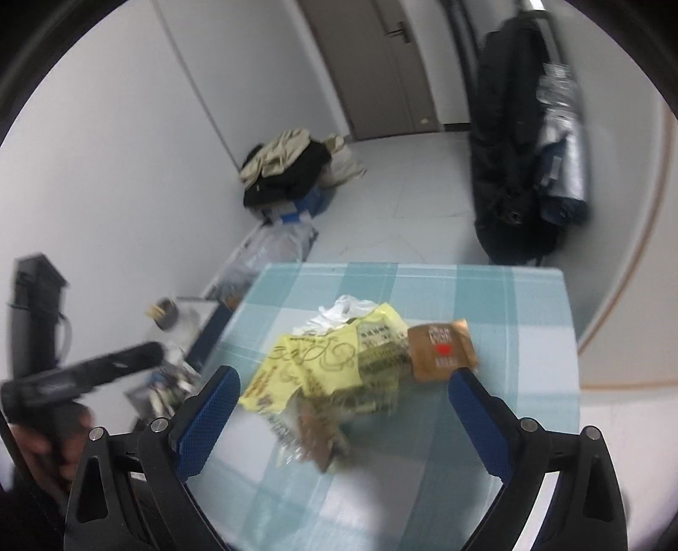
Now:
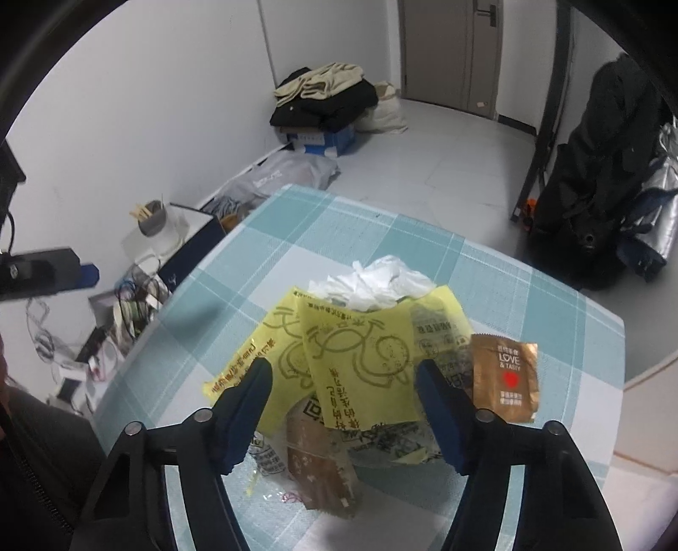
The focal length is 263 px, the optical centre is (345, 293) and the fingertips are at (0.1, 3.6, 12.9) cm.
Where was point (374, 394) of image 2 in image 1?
[333, 376]
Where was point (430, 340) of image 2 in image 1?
[371, 340]
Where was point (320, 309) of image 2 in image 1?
[298, 340]
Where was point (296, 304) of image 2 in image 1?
[285, 342]
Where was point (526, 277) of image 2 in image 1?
[452, 274]
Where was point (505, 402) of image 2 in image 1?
[441, 366]
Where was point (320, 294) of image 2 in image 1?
[299, 333]
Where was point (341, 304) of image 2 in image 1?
[312, 335]
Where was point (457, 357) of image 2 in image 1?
[394, 346]
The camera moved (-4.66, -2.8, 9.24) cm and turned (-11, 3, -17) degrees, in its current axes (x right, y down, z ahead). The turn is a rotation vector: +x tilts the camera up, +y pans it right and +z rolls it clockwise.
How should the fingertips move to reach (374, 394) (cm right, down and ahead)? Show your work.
Match in image 1: (333, 376)
Lens distortion: small
With the camera's turn undone = (333, 376) rotated by (11, -3, 17) degrees = (304, 315)
Disparity in y = 315 - 394 = -79 px
Pixels from centre = 315 - 293 = 22 px
Depth = (focal length · move down - pixels from centre · move ahead) / disparity = (263 · (-2.8) - 22 · 9.24) / (-79) = (-736.4 - 203.28) / (-79) = -939.68 / (-79) = 11.9 cm
Right of the camera ≈ 1.4 cm
Down from the camera ≈ 4.8 cm
Offset = (right, down, depth) - fingertips = (1.4, 4.8, 11.9) - (0.1, 3.6, 12.9) = (1.3, 1.2, -1.0) cm
Between the fingers? yes
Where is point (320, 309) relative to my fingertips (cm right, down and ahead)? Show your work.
Match in image 1: (298, 340)
Lens distortion: too large to triangulate
Depth by eye ≈ 15.1 cm
Right of the camera = (x - centre x) · depth / focal length = (320 - 345) · 15.1 / 263 = -1.4 cm
Down from the camera = (y - centre y) · depth / focal length = (309 - 293) · 15.1 / 263 = 0.9 cm
Offset = (right, down, depth) - fingertips = (-1.4, 0.9, 15.1) - (0.1, 3.6, 12.9) = (-1.5, -2.7, 2.2) cm
Between the fingers? no
